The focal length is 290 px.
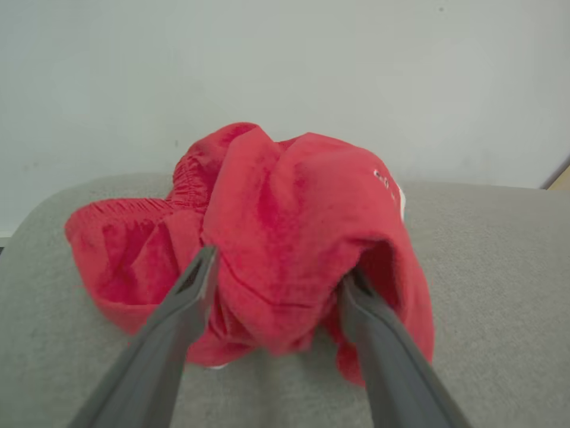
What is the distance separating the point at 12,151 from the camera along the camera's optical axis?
1.290 feet

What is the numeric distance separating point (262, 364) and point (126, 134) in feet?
1.408

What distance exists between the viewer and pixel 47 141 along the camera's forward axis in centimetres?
40.3

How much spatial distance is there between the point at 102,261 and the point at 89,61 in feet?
1.225

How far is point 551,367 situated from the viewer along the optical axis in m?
0.152

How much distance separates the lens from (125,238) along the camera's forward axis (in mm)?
124

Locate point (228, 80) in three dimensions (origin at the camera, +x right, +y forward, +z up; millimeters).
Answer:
(-84, 438, 197)

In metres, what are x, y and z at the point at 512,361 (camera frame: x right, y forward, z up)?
(0.127, 0.150, -0.082)

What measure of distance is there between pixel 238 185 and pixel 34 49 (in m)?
0.401

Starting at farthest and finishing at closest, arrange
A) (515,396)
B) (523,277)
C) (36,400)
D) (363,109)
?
(363,109)
(523,277)
(515,396)
(36,400)

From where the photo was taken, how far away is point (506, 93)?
0.630 metres

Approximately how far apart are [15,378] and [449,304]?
23.6 cm

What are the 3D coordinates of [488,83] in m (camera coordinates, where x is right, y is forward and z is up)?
(0.413, 0.598, 0.266)

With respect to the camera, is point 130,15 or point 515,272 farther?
point 130,15

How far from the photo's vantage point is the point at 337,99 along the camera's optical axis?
517 millimetres

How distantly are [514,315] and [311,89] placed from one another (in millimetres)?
424

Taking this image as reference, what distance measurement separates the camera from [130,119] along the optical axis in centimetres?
42.5

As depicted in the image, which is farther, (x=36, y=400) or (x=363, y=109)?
(x=363, y=109)

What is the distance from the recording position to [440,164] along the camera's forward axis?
0.711 m

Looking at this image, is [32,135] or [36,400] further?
[32,135]

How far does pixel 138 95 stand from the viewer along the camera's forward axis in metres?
0.408

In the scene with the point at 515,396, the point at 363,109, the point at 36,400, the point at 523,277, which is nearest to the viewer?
the point at 36,400

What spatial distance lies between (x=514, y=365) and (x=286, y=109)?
45.0 centimetres
